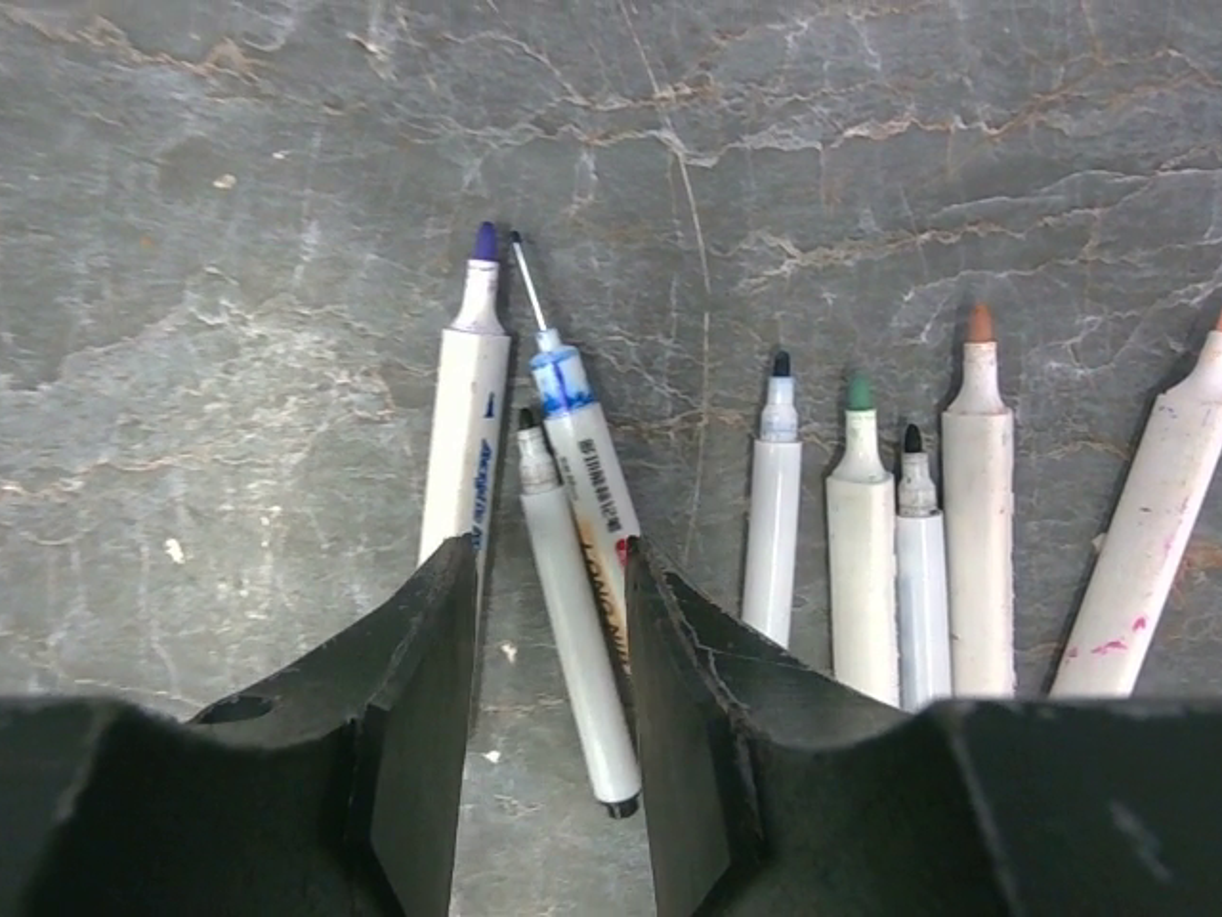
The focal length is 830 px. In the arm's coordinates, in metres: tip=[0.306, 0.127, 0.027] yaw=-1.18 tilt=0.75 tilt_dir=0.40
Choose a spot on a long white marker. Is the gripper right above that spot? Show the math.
Long white marker: at (1184, 438)
Where the gripper would land: (551, 536)
Error right in the image ≈ 0.120 m
Error up in the image ≈ 0.020 m
Image right, in the arm's axes = (cos(yaw), sin(yaw)) = (cos(-1.18), sin(-1.18)) = (0.381, -0.925)
Image up, in the arm's axes = (-sin(yaw), cos(yaw)) = (0.925, 0.381)
Move = error right × image right + error up × image up = 0.120 × (0.381, -0.925) + 0.020 × (0.925, 0.381) = (0.064, -0.103) m
Goal = tip + move = (0.306, 0.127) + (0.064, -0.103) = (0.370, 0.024) m
Length of the move = √(0.064² + (-0.103)²) = 0.121 m
Lined up (within 0.02 m)? 0.121 ≥ 0.02, so no
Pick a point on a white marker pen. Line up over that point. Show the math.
White marker pen: at (577, 425)
Where the gripper would land: (551, 536)
Error right in the image ≈ 0.005 m
Error up in the image ≈ 0.022 m
Image right, in the arm's axes = (cos(yaw), sin(yaw)) = (cos(-1.18), sin(-1.18)) = (0.381, -0.925)
Image up, in the arm's axes = (-sin(yaw), cos(yaw)) = (0.925, 0.381)
Move = error right × image right + error up × image up = 0.005 × (0.381, -0.925) + 0.022 × (0.925, 0.381) = (0.022, 0.004) m
Goal = tip + move = (0.306, 0.127) + (0.022, 0.004) = (0.328, 0.131) m
Length of the move = √(0.022² + 0.004²) = 0.022 m
Lined up to begin with (within 0.02 m)? 0.022 ≥ 0.02, so no
